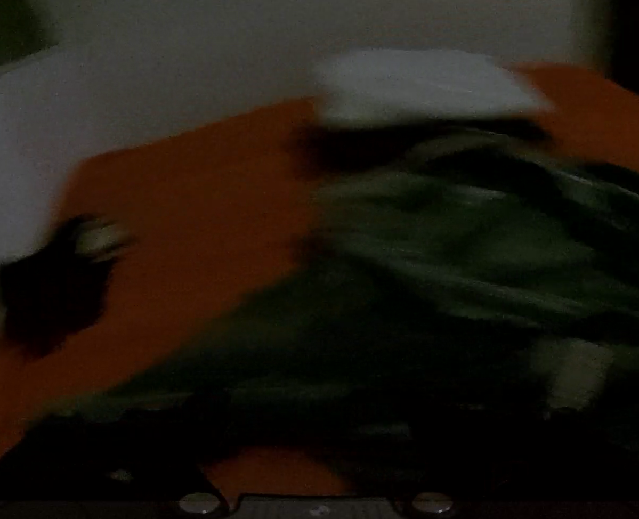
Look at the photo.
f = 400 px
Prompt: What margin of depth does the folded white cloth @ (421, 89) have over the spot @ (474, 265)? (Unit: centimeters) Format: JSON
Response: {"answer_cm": 15.1}

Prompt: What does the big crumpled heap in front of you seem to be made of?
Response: Soft, flexible material, like fabric

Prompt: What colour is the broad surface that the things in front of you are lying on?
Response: Orange

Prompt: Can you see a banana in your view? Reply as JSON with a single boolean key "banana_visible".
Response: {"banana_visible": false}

